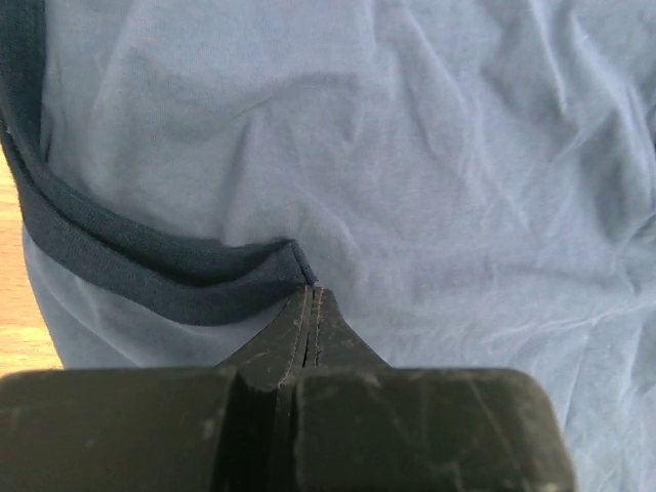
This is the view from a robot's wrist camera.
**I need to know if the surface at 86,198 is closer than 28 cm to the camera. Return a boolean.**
True

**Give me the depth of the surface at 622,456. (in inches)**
Its depth is about 10.1 in.

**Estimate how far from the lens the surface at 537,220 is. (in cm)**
I'd estimate 19.4 cm.

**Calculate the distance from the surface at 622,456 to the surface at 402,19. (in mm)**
~292 mm

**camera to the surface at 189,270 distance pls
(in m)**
That's 0.149 m.

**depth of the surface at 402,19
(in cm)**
Roughly 15.4 cm from the viewpoint.

